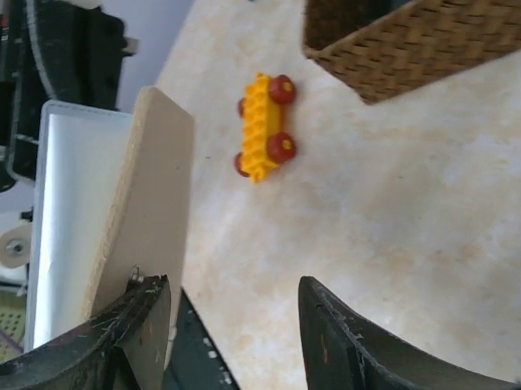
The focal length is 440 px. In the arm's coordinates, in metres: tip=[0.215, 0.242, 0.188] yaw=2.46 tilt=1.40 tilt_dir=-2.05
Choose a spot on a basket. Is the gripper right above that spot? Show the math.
Basket: pixel (475, 20)
Going straight down, the gripper lands at: (456, 345)
Gap right in the image ≈ 0.070 m
Gap up in the image ≈ 0.171 m
Image right, in the arm's axes = (cos(yaw), sin(yaw)) = (cos(2.46), sin(2.46)) = (-0.777, 0.630)
Image up, in the arm's axes = (-sin(yaw), cos(yaw)) = (-0.630, -0.777)
Move = gap right × image right + gap up × image up = 0.070 × (-0.777, 0.630) + 0.171 × (-0.630, -0.777) = (-0.162, -0.089) m
New position = tip + move = (0.215, 0.242) + (-0.162, -0.089) = (0.053, 0.153) m
Length of the move = √((-0.162)² + (-0.089)²) = 0.185 m
Lined up (within 0.02 m)? 0.185 ≥ 0.02, so no
